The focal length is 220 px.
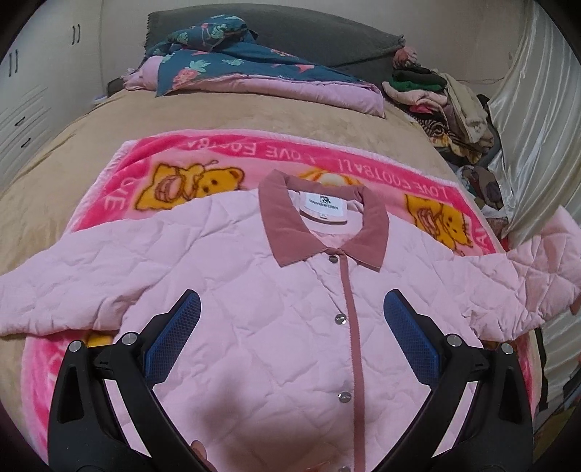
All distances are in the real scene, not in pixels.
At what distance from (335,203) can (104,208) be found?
453 millimetres

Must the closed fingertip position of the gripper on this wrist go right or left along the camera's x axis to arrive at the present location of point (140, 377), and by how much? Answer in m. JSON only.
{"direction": "left", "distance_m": 0.046}

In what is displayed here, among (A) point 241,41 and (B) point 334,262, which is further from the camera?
(A) point 241,41

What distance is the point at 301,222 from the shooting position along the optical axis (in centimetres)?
34.6

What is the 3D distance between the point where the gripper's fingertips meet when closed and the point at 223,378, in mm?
150

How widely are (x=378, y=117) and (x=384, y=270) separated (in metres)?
1.01

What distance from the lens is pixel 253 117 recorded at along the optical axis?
73.0cm

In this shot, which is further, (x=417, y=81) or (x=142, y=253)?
(x=417, y=81)

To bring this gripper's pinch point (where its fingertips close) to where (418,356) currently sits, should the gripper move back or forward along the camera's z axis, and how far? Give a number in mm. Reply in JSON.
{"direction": "back", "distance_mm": 63}

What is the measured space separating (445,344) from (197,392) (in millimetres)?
228

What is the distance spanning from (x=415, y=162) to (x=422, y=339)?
0.83m

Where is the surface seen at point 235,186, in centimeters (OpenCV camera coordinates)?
(-10.8, -8.7, 42.8)

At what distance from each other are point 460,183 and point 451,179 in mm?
79

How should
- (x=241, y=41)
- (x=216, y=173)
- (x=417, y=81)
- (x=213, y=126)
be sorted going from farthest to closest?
(x=417, y=81) > (x=241, y=41) > (x=213, y=126) > (x=216, y=173)

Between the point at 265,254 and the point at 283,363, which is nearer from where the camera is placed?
the point at 283,363

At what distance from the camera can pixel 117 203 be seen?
342 millimetres

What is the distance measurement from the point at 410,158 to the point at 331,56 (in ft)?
4.14

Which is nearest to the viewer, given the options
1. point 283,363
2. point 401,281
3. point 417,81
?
point 283,363

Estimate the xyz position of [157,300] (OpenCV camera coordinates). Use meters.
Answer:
(-0.158, 0.083, 0.223)

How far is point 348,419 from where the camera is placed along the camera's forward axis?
0.570 ft

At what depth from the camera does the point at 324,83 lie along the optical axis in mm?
965

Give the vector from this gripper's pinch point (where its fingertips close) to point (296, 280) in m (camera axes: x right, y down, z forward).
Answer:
(0.008, 0.031, 0.162)

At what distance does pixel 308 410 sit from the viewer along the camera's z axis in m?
0.18

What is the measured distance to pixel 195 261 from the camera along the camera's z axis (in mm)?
275

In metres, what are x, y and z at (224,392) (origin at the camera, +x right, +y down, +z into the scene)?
(-0.068, 0.166, 0.179)

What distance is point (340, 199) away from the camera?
41.0cm

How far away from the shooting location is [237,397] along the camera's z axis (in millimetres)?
179
